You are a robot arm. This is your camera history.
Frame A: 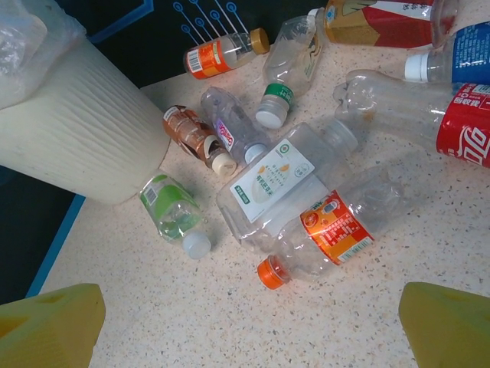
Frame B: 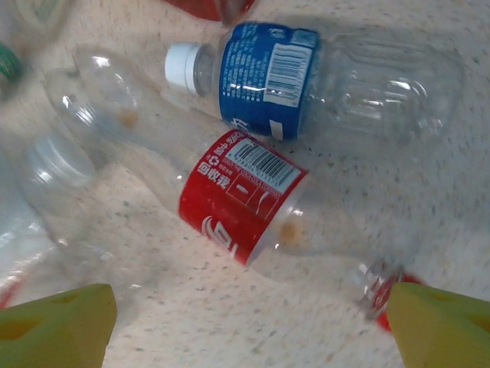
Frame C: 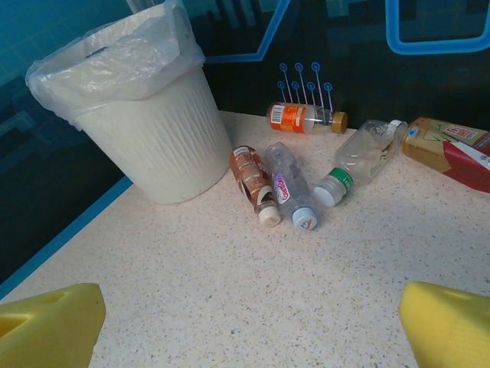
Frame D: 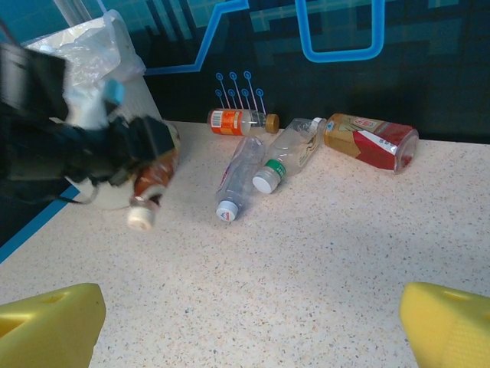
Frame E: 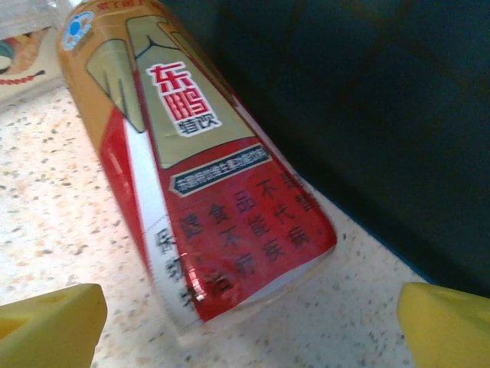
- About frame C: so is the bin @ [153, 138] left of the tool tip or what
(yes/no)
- yes
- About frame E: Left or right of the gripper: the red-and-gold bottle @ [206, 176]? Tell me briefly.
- Going by the photo, left.
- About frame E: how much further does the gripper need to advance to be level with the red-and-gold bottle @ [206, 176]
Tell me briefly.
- 0.019 meters forward.
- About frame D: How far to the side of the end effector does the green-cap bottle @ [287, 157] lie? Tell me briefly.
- 0.068 meters right, approximately.
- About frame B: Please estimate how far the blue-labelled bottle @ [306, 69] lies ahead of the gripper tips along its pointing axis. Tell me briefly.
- About 0.091 meters, forward only.
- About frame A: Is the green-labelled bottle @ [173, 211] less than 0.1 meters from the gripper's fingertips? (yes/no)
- no
